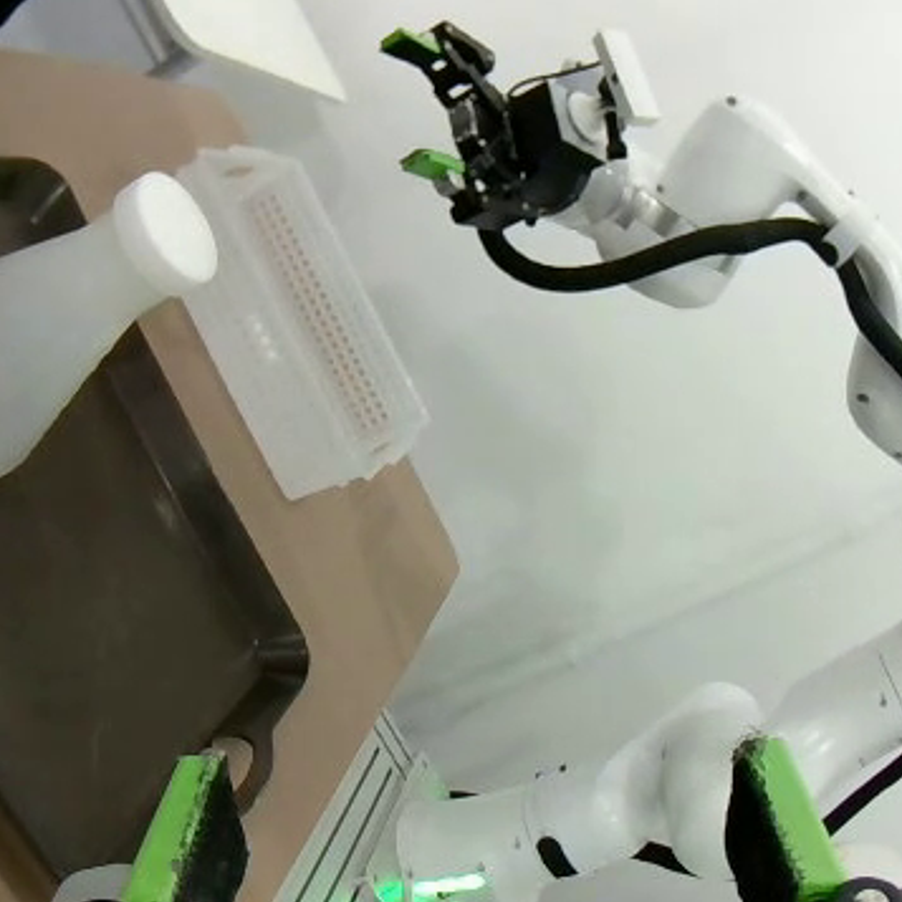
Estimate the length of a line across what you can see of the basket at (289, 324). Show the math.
Actual size ≈ 28.6 cm
Edges: (200, 153), (366, 476)
Size in pixels = √((366 − 200)² + (476 − 153)²) = 363 px
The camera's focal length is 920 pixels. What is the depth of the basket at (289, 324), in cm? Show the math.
Depth = focal length × actual size ÷ size in pixels = 920 × 28.6 ÷ 363 = 72.5 cm
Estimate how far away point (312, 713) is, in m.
0.63
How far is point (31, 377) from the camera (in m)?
0.37
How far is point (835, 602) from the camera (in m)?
1.62
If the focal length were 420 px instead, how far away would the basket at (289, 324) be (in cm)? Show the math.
Depth = focal length × actual size ÷ size in pixels = 420 × 28.6 ÷ 363 = 33.1 cm
